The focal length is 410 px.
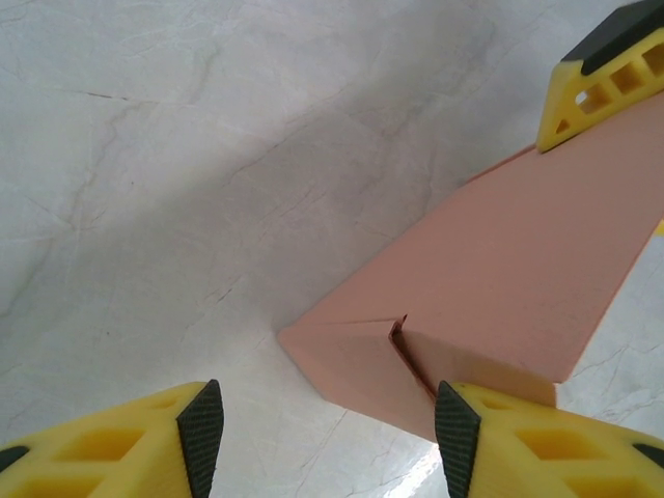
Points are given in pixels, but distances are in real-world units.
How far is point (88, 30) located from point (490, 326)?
9.16 inches

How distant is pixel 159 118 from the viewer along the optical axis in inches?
8.01

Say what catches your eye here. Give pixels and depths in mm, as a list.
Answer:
- box (488, 281): 104 mm

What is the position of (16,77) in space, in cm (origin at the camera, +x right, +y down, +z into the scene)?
(-14.4, -8.0, 18.7)

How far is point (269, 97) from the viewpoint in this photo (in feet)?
0.747

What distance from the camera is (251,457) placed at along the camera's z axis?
0.577 feet

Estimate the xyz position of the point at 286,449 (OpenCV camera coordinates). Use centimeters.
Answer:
(-1.8, 8.9, 18.1)

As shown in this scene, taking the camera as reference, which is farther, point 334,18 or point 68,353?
point 334,18

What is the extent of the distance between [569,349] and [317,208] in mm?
160

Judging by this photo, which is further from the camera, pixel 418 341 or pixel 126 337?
pixel 126 337

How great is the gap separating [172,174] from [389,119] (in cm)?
13.3

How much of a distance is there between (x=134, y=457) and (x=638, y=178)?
12.5cm

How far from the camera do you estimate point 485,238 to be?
13.4 centimetres

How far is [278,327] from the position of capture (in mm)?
195

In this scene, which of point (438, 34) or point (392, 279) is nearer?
point (392, 279)

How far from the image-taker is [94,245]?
178 millimetres

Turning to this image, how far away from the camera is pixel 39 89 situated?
7.42 inches

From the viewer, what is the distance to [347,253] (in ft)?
0.712
